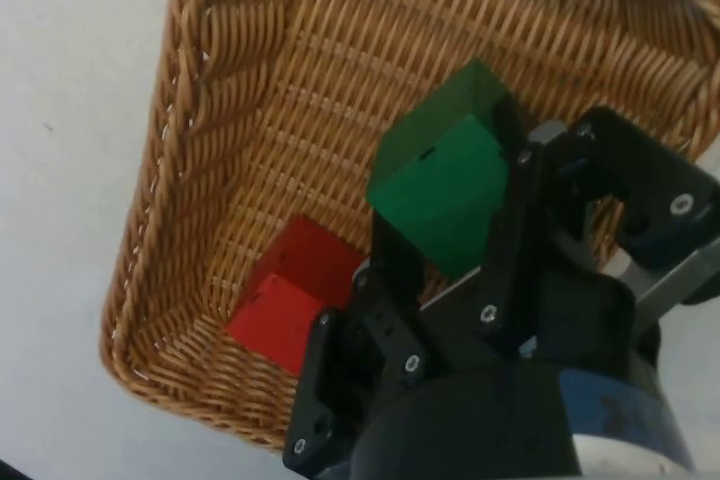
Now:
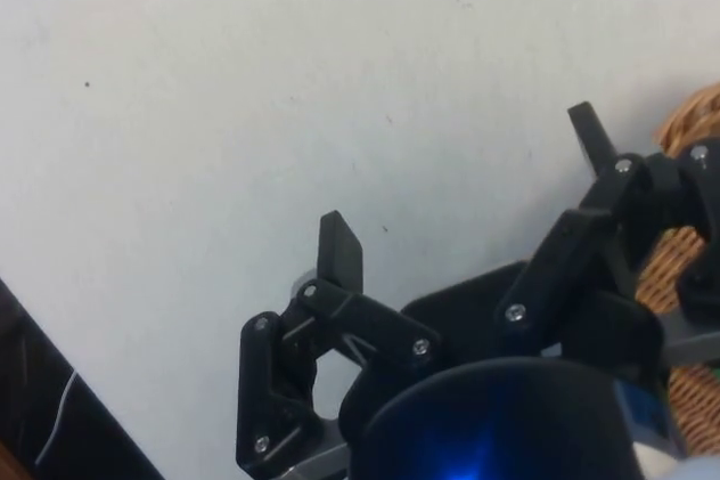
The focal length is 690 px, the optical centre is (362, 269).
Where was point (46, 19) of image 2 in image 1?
out of view
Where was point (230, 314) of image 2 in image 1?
out of view
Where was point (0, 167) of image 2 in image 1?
out of view
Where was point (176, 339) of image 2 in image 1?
out of view
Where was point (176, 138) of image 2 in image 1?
out of view
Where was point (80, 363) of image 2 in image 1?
out of view
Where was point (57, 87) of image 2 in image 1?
out of view
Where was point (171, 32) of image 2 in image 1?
out of view
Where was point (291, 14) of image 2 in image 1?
out of view
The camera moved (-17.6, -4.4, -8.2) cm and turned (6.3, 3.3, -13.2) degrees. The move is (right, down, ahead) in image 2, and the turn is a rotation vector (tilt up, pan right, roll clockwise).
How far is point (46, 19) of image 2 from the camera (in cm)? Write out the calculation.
Match in image 1: out of view, so can't triangulate
Depth ≈ 41.4 cm
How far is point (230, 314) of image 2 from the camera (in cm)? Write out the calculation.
Match in image 1: out of view, so can't triangulate
Depth ≈ 48.9 cm
